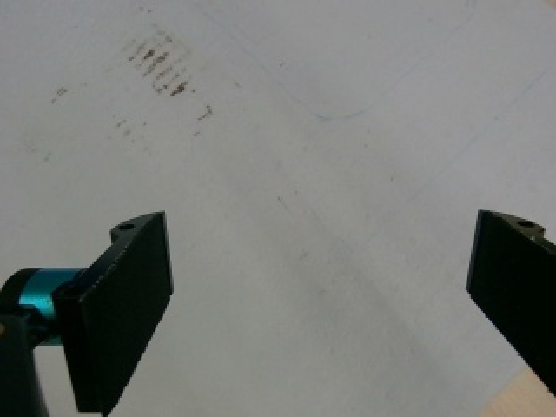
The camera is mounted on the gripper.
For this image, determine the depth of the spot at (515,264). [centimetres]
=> 8.4 centimetres
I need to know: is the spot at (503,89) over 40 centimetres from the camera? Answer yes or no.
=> no
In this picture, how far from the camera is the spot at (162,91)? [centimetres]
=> 31.0 centimetres
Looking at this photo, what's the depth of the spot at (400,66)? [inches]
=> 11.7 inches
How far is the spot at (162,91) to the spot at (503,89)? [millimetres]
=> 267 millimetres
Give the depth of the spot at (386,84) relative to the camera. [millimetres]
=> 293 millimetres
